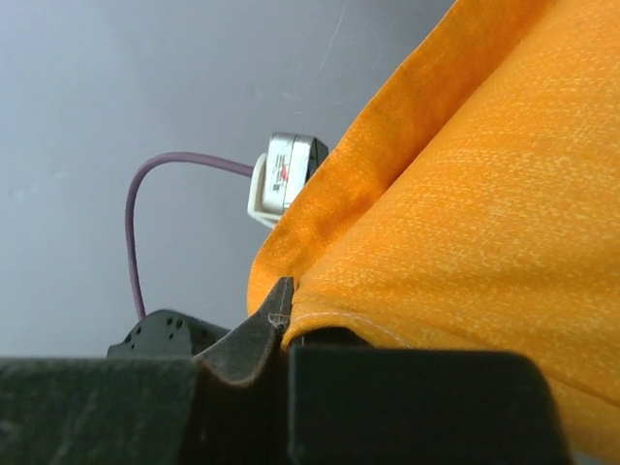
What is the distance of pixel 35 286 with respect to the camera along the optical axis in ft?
2.280

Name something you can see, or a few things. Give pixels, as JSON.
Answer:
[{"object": "pillowcase hem", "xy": [362, 325]}]

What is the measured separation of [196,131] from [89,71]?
16.1 centimetres

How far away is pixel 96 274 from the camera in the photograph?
27.79 inches

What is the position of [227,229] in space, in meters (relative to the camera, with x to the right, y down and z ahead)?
(-0.141, -0.006, 0.719)

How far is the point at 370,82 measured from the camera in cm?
66.4

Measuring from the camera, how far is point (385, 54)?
0.651 metres

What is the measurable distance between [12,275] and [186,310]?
28.1 centimetres

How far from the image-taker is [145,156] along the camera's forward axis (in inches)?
25.48

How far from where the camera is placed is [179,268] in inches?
28.80

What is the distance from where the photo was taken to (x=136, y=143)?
638mm

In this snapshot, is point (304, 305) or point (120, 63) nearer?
point (304, 305)

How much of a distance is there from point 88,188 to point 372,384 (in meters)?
0.714

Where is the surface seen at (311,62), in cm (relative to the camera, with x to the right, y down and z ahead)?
(0.2, -25.6, 63.5)

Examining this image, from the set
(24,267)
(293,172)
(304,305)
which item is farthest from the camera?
(24,267)

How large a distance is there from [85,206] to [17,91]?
0.592ft

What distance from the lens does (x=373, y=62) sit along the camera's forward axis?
2.142 feet

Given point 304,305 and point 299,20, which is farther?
point 299,20
